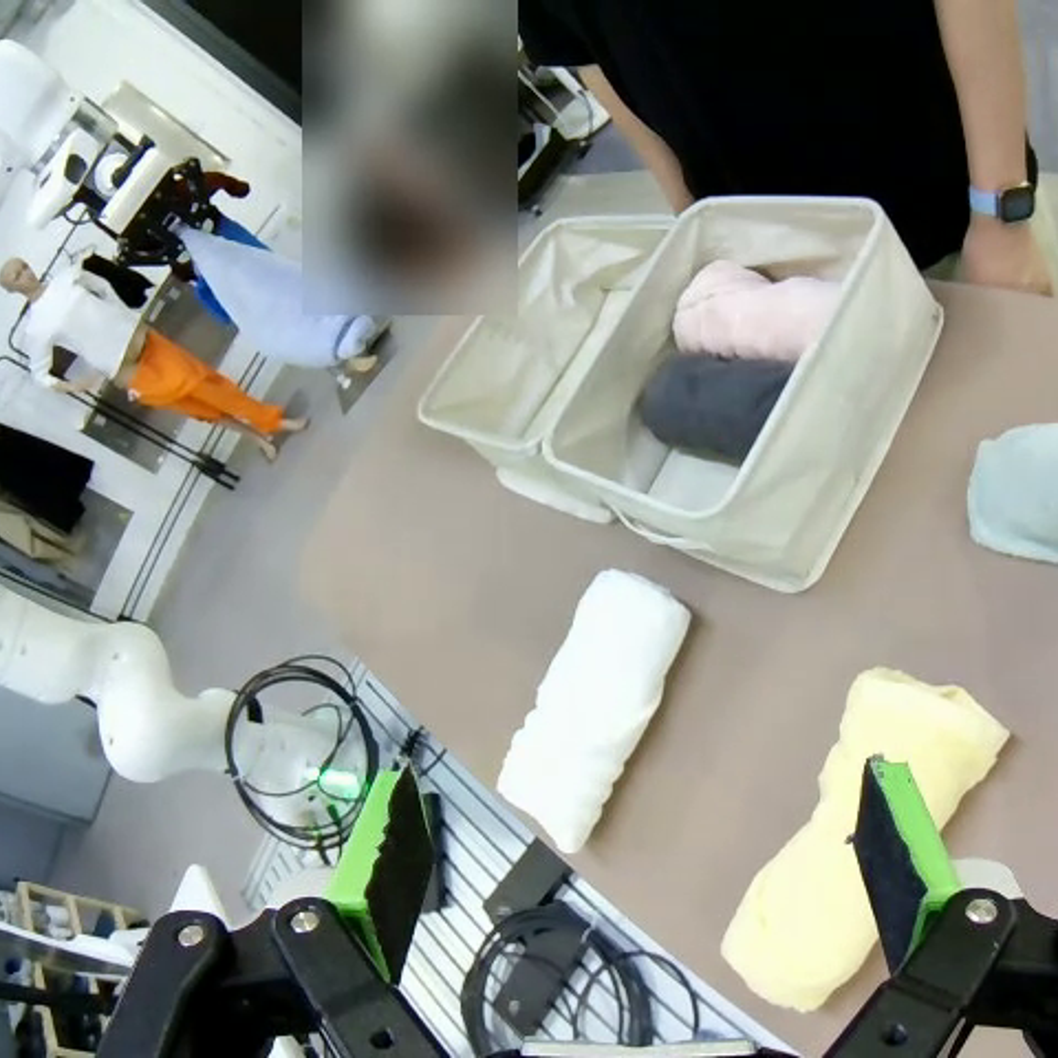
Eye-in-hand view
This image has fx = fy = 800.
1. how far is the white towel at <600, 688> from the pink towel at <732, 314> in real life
around 12.4 inches
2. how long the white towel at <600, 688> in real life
around 8.2 inches
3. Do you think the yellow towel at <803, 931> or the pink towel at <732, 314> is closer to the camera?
the yellow towel
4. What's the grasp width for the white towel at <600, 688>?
around 3.5 inches
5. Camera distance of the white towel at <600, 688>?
around 24.0 inches
